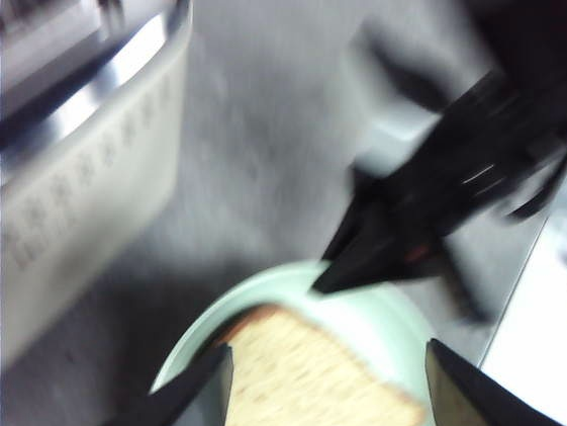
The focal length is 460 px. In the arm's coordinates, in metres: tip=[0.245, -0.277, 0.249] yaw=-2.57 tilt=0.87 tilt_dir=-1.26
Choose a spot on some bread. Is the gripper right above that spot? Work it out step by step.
Bread: at (313, 406)
Spot straight below the gripper: (262, 411)
Gap right in the picture: about 0.027 m
Gap up in the picture: about 0.003 m
Picture right, in the arm's axes = (cos(yaw), sin(yaw)) = (cos(-2.57), sin(-2.57)) = (-0.841, -0.541)
Picture up, in the arm's axes = (-sin(yaw), cos(yaw)) = (0.541, -0.841)
Move = gap right * picture right + gap up * picture up = 0.027 * (-0.841, -0.541) + 0.003 * (0.541, -0.841) = (-0.021, -0.017) m
Target = tip + move = (0.245, -0.277) + (-0.021, -0.017) = (0.224, -0.294) m
Length of the move = sqrt((-0.021)^2 + (-0.017)^2) = 0.027 m
Lined up (within 0.02 m)? 0.027 >= 0.02, so no
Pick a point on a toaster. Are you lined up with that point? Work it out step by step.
Toaster: at (82, 202)
Spot straight below the gripper: (262, 411)
Gap right in the picture: about -0.094 m
Gap up in the picture: about 0.085 m
Picture right, in the arm's axes = (cos(yaw), sin(yaw)) = (cos(-2.57), sin(-2.57)) = (-0.841, -0.541)
Picture up, in the arm's axes = (-sin(yaw), cos(yaw)) = (0.541, -0.841)
Move = gap right * picture right + gap up * picture up = -0.094 * (-0.841, -0.541) + 0.085 * (0.541, -0.841) = (0.125, -0.021) m
Target = tip + move = (0.245, -0.277) + (0.125, -0.021) = (0.370, -0.298) m
Length of the move = sqrt(0.125^2 + (-0.021)^2) = 0.127 m
Lined up (within 0.02 m)? 0.127 >= 0.02, so no
